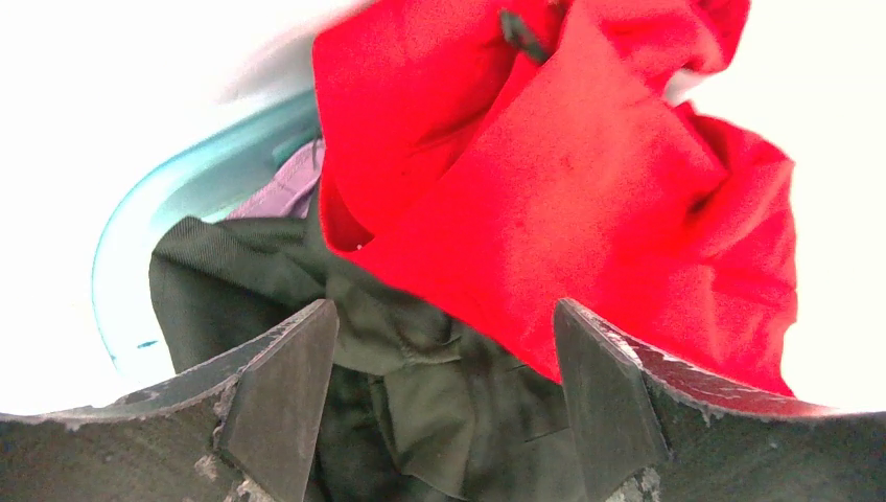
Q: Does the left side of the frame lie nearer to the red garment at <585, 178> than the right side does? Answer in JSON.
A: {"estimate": "no"}
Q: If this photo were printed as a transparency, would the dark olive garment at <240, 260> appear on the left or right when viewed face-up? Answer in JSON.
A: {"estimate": "left"}
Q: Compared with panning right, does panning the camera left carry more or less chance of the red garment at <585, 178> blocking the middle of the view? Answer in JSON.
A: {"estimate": "less"}
